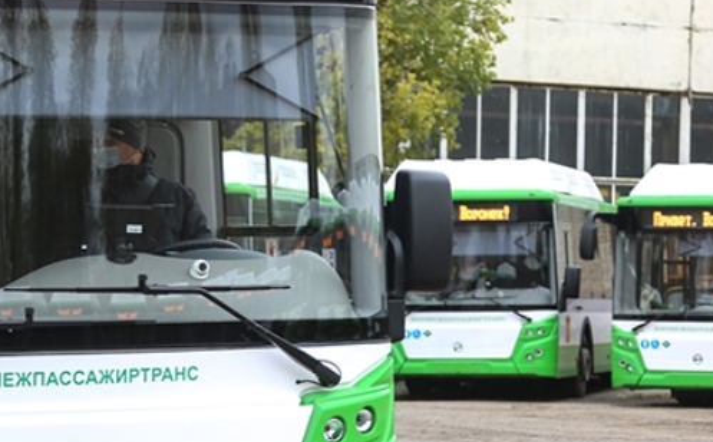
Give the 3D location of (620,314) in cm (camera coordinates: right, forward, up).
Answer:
(326, 2938, -116)

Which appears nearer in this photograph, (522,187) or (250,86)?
(250,86)

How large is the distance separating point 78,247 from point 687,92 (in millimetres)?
41998

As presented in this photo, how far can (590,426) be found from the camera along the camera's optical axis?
24572 mm

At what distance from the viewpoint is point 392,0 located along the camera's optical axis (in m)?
33.9

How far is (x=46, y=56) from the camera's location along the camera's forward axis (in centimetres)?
789

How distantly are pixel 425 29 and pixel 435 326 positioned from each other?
5636 mm

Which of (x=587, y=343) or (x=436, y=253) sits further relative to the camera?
(x=587, y=343)

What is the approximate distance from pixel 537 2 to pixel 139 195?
39.8 metres

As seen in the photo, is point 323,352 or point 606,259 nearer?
point 323,352

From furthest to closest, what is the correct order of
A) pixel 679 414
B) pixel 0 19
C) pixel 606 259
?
pixel 606 259, pixel 679 414, pixel 0 19

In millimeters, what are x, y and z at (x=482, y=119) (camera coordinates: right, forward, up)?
(2504, 47151, 2006)

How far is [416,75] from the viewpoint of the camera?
34.4m

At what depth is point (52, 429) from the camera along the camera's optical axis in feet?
25.8

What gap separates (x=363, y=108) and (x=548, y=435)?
15.0 m

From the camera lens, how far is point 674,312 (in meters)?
28.9

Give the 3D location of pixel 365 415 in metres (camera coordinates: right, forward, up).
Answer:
(0.03, 8.36, -0.68)

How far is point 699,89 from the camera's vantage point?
49154 millimetres

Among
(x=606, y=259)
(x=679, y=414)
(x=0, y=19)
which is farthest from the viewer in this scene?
(x=606, y=259)

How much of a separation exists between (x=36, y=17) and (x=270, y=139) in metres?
0.90

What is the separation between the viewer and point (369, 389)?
8.35 m

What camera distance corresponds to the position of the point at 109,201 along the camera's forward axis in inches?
312

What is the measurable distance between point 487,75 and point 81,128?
28157 mm
